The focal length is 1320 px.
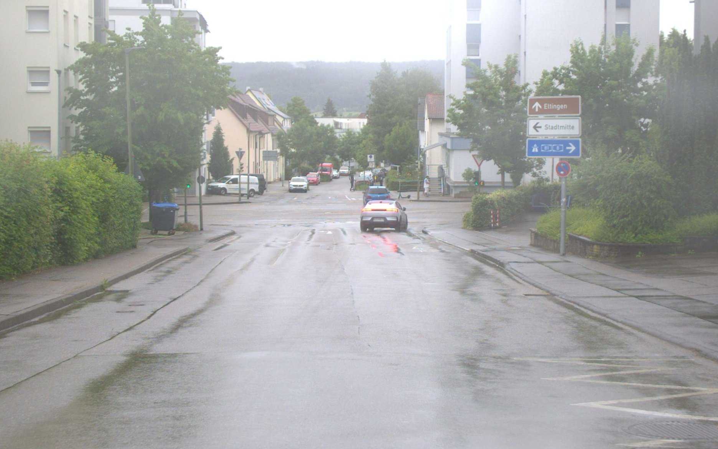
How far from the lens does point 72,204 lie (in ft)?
94.4

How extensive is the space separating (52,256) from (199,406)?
17971mm

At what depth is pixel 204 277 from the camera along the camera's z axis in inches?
1084

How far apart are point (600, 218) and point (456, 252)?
501 centimetres

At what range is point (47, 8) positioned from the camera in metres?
59.7

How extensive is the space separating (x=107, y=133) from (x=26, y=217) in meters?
38.7

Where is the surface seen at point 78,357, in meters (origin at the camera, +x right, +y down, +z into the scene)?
(-2.90, 1.36, 13.61)

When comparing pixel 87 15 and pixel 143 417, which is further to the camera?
pixel 87 15

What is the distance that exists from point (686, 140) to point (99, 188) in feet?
47.6

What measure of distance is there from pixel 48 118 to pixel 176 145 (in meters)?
6.29

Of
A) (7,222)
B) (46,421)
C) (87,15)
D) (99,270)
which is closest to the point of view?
(46,421)

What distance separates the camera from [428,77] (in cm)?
3444

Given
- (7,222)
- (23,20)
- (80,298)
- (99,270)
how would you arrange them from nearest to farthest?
(80,298)
(7,222)
(99,270)
(23,20)

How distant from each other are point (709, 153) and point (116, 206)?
1504 cm

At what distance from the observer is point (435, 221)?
34.6 meters

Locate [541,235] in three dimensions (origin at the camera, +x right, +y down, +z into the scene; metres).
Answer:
(5.82, 0.36, 42.08)

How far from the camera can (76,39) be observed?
62.7m

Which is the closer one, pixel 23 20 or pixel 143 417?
pixel 143 417

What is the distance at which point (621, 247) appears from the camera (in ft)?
103

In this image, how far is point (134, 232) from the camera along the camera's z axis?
3743cm

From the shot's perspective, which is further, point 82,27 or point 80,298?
point 82,27

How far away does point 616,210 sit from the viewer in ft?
124

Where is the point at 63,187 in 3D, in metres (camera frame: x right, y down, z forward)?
(-6.51, -0.80, 28.98)
